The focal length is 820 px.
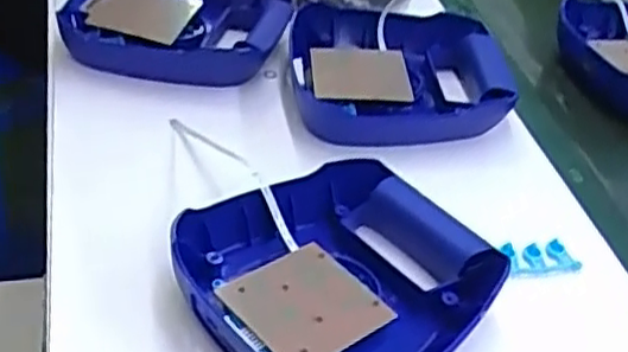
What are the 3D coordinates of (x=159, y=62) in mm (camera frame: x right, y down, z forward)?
(-124, -91, 654)

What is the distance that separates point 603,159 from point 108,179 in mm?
451

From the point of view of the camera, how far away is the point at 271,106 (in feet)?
2.313

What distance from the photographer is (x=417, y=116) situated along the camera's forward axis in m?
0.652

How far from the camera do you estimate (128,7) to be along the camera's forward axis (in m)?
0.716

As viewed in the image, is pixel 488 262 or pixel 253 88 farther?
pixel 253 88

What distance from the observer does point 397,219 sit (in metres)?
0.543

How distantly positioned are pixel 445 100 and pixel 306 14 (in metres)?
0.155

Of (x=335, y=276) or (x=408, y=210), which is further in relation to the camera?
(x=408, y=210)

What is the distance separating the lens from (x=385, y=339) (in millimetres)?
483

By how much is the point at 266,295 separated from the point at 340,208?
3.67 inches

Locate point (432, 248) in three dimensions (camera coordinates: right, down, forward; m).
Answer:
(0.076, 0.047, 0.527)

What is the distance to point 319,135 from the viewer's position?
2.170ft

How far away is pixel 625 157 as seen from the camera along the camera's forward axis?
2.304 ft

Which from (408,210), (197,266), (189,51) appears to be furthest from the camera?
(189,51)

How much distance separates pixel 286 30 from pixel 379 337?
331mm

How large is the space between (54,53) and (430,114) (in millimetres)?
310

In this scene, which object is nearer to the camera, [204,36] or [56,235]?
[204,36]

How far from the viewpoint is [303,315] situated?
1.550 ft

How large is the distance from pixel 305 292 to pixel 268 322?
0.031m

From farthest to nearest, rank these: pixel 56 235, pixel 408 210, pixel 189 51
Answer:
pixel 56 235 → pixel 189 51 → pixel 408 210

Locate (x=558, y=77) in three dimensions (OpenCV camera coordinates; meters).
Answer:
(0.231, -0.093, 0.780)

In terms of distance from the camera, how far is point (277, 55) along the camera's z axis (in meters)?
0.707
